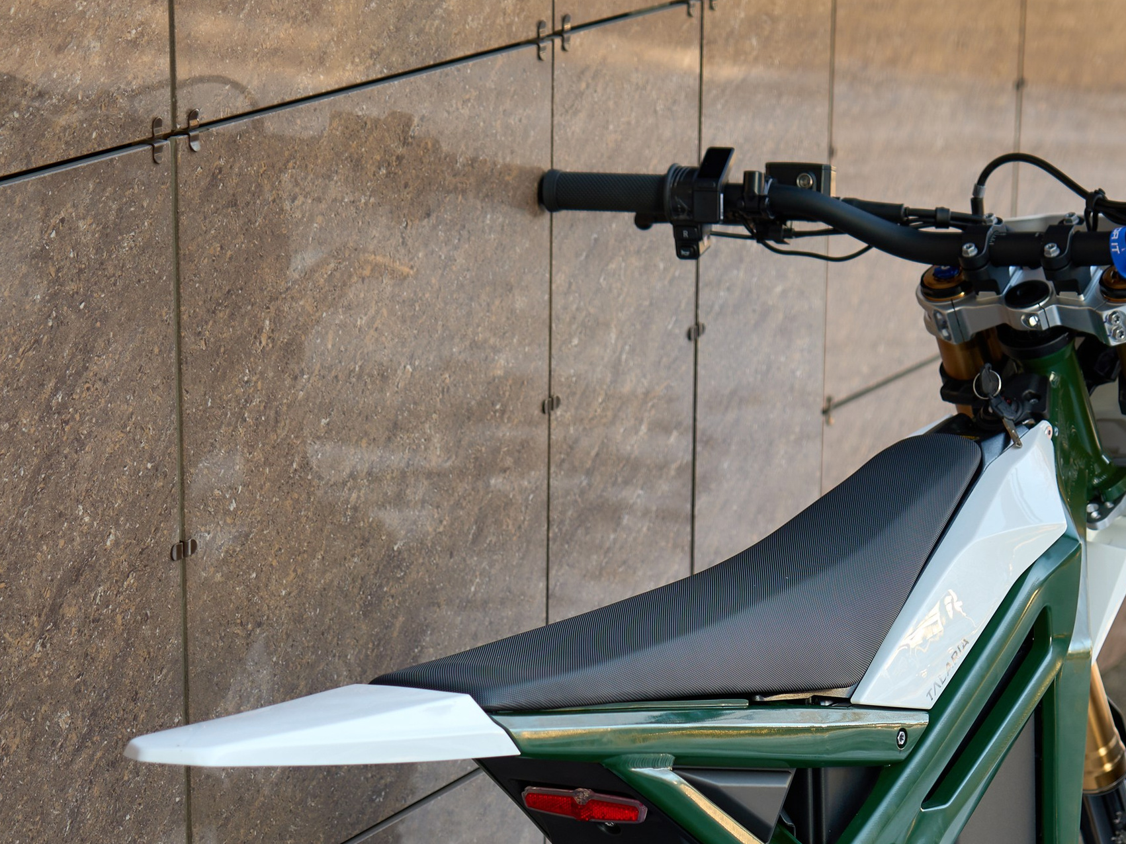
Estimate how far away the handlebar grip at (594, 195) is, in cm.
347.9
